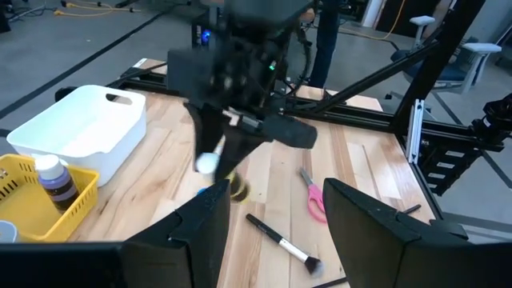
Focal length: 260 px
[request] In the camera's view, should the gripper head left or right to get from the bottle at (54, 176) to the scissors?
[reply] right
[request] If the gripper drifted off the scissors and ended up over the bottle at (54, 176), which way did it drift, left or right?
[reply] left
